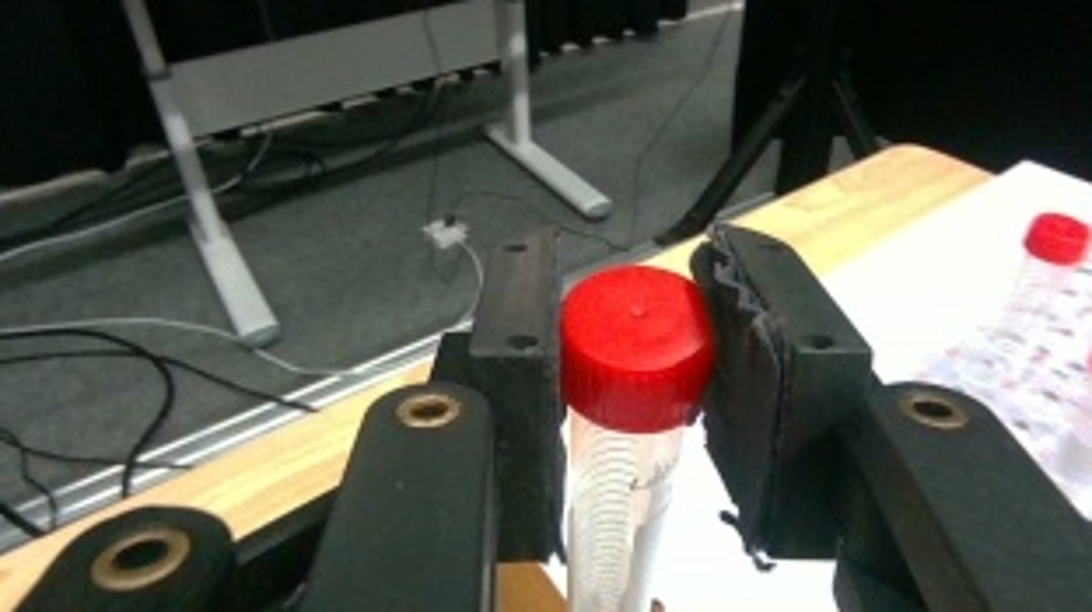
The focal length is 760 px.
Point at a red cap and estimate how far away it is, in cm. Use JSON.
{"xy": [638, 330], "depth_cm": 8.4}
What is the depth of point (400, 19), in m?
1.623
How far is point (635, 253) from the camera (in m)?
1.552
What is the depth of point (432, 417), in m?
0.071
